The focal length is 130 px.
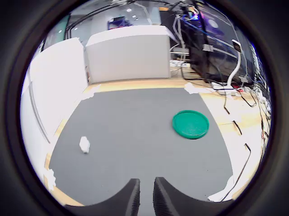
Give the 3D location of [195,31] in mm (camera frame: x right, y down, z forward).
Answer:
(207, -335, 361)

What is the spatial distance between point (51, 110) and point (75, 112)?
0.102 meters

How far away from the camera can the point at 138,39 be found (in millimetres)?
400

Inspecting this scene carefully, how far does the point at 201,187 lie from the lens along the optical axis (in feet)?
0.448

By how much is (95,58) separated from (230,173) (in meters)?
0.588

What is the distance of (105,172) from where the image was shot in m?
0.179

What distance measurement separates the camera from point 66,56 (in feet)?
0.978

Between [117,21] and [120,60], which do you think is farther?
[117,21]

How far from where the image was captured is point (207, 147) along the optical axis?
0.668 feet

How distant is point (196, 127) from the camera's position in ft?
0.816

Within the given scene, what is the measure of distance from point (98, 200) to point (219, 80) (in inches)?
22.04

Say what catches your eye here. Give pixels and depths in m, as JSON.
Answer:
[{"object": "green lid", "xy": [190, 124], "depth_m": 0.258}, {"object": "white terminal", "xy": [84, 144], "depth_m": 0.209}]

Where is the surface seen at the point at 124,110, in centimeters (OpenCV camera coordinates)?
(-5.5, -0.3, 32.5)

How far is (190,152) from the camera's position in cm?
20.2

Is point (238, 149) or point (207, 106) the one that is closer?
point (238, 149)

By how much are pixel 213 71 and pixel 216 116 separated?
0.238m

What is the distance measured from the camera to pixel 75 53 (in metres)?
0.359

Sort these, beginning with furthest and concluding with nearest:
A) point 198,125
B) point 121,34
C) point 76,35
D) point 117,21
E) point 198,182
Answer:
point 117,21
point 76,35
point 121,34
point 198,125
point 198,182
